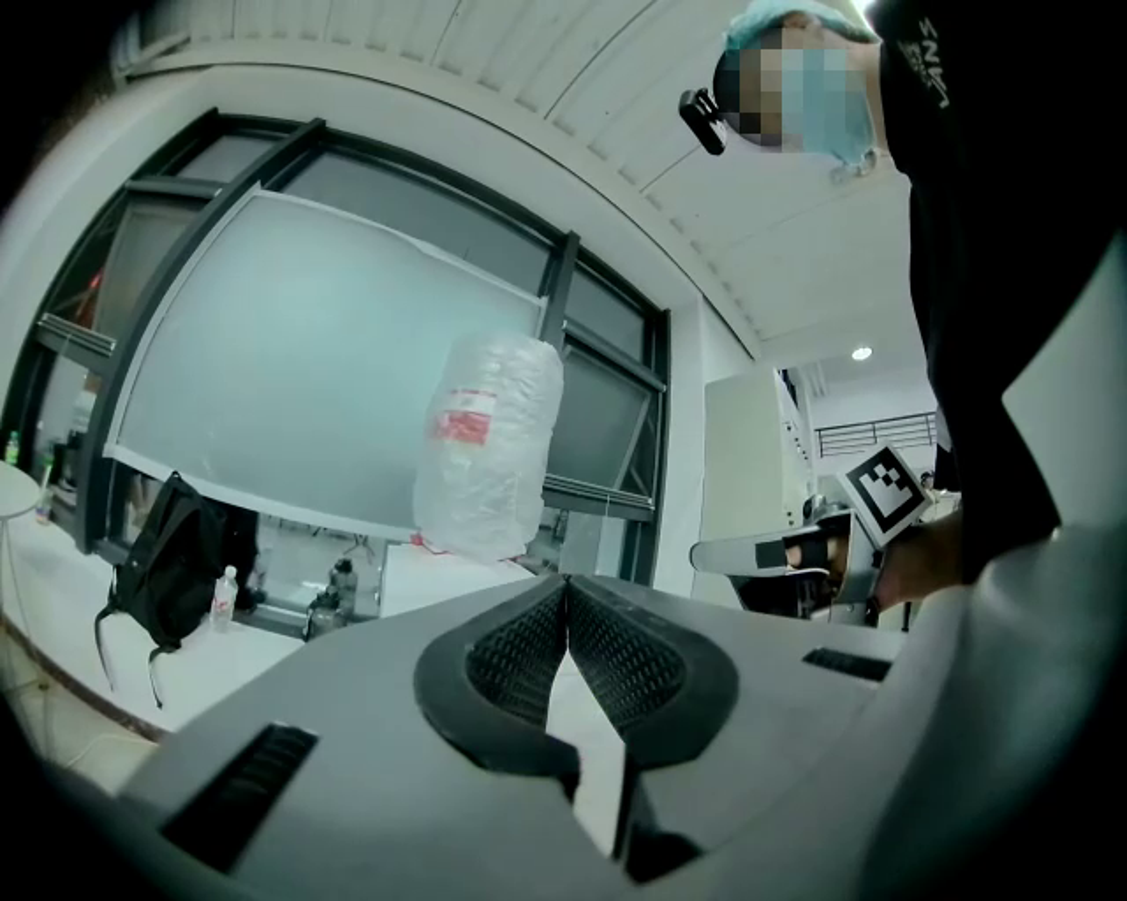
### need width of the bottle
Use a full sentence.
Measured across, the bottle comes to 25.6 cm.

